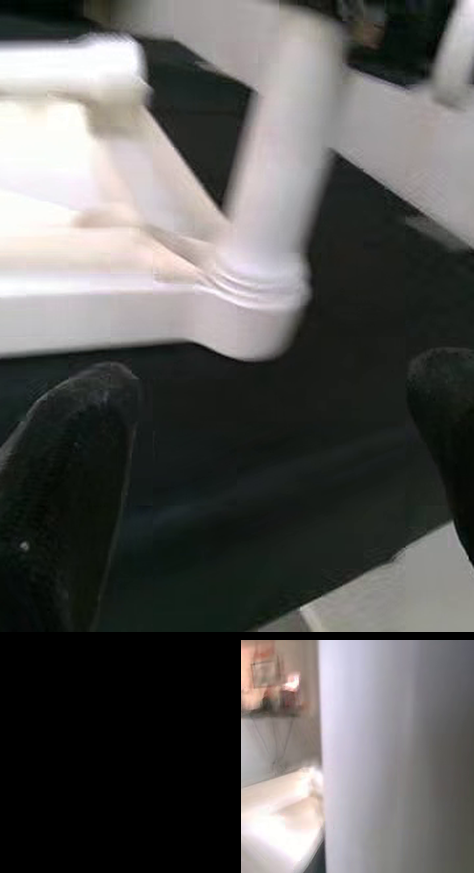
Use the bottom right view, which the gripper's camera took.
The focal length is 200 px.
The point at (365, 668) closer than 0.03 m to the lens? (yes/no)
no

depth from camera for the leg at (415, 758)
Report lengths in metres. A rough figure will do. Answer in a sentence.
Along the camera's viewing axis, the leg at (415, 758) is 0.05 m out.

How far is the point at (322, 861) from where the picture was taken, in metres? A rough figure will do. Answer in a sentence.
The depth of the point at (322, 861) is 0.07 m.

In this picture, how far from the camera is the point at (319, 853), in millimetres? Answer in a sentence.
Relative to the camera, the point at (319, 853) sits at a depth of 66 mm.

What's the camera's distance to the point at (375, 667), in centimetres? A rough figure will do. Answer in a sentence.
Seen from the camera, the point at (375, 667) lies at a depth of 5 cm.

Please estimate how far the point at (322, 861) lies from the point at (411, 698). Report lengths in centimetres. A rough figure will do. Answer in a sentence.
The distance separating the point at (322, 861) and the point at (411, 698) is roughly 6 cm.

